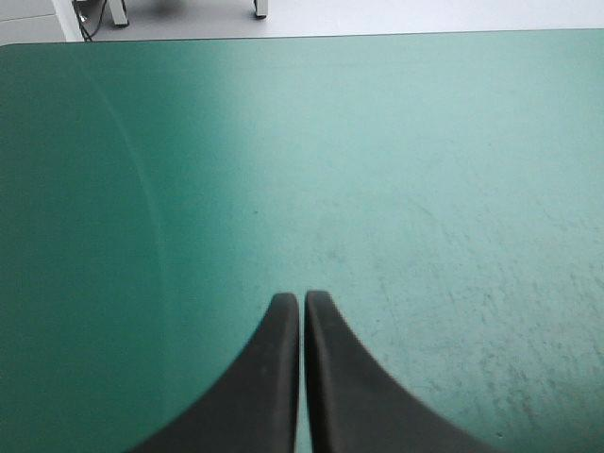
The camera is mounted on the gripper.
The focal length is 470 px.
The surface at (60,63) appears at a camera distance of 50 cm.
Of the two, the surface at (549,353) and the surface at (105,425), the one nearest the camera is the surface at (105,425).
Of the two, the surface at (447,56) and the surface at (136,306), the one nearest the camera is the surface at (136,306).
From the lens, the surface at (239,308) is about 34 cm away.
